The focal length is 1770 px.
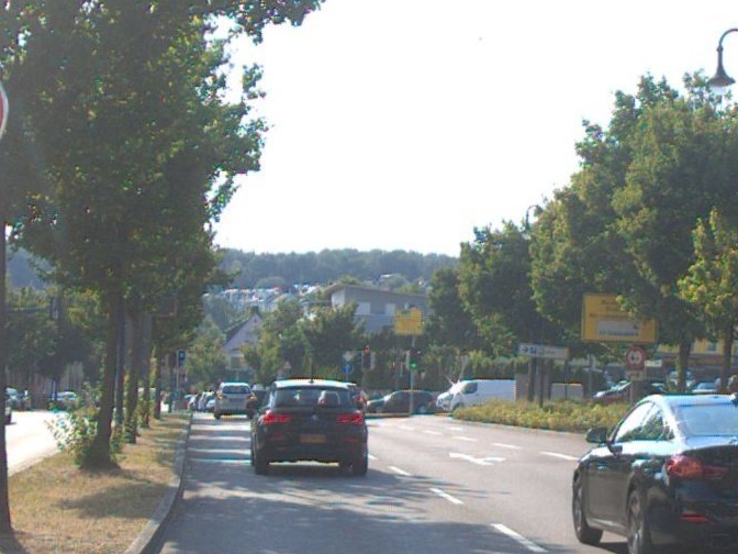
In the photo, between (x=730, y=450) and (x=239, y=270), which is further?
(x=239, y=270)

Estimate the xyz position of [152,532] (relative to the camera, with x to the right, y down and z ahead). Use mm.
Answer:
(-1911, 2154, 15637)

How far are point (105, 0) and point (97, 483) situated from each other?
10049 mm

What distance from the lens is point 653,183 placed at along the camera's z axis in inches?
1415

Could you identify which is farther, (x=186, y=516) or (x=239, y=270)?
(x=239, y=270)

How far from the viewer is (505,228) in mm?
68329

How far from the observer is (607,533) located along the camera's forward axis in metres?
16.8

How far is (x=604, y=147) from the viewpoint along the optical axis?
47.1m

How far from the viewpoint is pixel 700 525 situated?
43.3ft

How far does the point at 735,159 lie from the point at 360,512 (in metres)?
18.0

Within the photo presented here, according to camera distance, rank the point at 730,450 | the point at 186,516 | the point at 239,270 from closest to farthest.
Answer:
the point at 730,450
the point at 186,516
the point at 239,270

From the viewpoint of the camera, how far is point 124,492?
67.0 ft

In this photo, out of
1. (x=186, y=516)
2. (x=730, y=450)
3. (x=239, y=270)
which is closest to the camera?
(x=730, y=450)

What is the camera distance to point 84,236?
2388 cm

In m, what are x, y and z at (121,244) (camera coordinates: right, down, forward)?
(-3.24, -0.40, 23.43)

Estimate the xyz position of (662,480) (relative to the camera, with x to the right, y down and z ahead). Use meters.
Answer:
(2.24, 1.48, 13.44)

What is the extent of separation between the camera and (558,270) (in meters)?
46.7

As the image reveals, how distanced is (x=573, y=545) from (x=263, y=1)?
5591mm

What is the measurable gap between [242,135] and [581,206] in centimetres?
2283

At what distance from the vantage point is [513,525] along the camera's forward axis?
18.4 metres

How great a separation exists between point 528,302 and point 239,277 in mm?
11767

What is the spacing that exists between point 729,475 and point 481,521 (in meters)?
5.91
